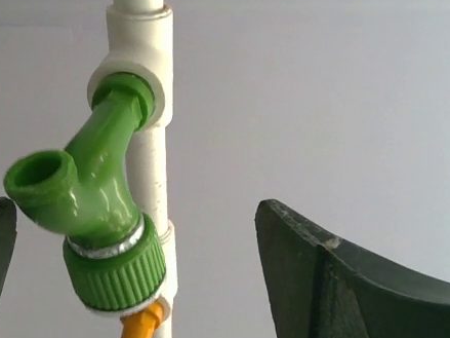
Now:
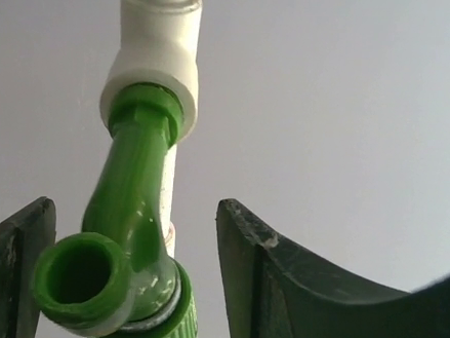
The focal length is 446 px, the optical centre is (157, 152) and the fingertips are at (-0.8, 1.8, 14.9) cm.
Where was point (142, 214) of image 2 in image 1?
[104, 160]
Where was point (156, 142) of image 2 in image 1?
[126, 113]
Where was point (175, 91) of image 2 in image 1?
[146, 78]
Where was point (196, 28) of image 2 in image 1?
[168, 33]
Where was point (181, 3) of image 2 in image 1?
[153, 12]
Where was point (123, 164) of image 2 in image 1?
[93, 124]
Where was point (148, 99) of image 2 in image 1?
[120, 82]
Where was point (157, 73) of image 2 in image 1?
[129, 63]
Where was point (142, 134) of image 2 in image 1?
[115, 107]
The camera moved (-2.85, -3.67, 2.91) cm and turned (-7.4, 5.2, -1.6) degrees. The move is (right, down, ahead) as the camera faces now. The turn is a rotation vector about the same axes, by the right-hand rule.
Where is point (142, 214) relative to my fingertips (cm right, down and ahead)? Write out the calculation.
Match in image 1: (104, 160)
Lens distortion: small
With the camera's turn undone = (104, 160) rotated by (7.4, -5.2, 1.6) degrees = (62, 100)
Disparity in y = 100 - 214 = -114 px
Pixels from centre = 100 - 152 = -52 px
Depth = (focal length * move down - pixels from centre * move ahead) / disparity = (446 * (-3.67) - (-52) * 2.91) / (-114) = (-1636.82 - (-151.32)) / (-114) = -1485.5 / (-114) = 13.0 cm
Right of the camera = (x - centre x) * depth / focal length = (142 - 157) * 13.0 / 446 = -0.4 cm
Down from the camera = (y - centre y) * depth / focal length = (214 - 152) * 13.0 / 446 = 1.8 cm
From the fingertips = (right, down, depth) - fingertips = (-0.4, 1.8, 13.0) - (-0.8, 1.8, 14.9) = (0.4, 0.0, -1.9) cm
Between the fingers? maybe
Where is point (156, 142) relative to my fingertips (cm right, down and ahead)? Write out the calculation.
Match in image 1: (126, 113)
Lens distortion: small
With the camera's turn undone = (126, 113) rotated by (7.4, -5.2, 1.6) degrees = (86, 52)
Disparity in y = 52 - 142 = -90 px
Pixels from centre = 52 - 152 = -100 px
Depth = (focal length * move down - pixels from centre * move ahead) / disparity = (446 * (-3.67) - (-100) * 2.91) / (-90) = (-1636.82 - (-291)) / (-90) = -1345.82 / (-90) = 15.0 cm
Right of the camera = (x - centre x) * depth / focal length = (156 - 157) * 15.0 / 446 = 0.0 cm
Down from the camera = (y - centre y) * depth / focal length = (142 - 152) * 15.0 / 446 = -0.3 cm
From the fingertips = (right, down, depth) - fingertips = (0.0, -0.3, 15.0) - (-0.8, 1.8, 14.9) = (0.8, -2.1, 0.1) cm
Between the fingers? no
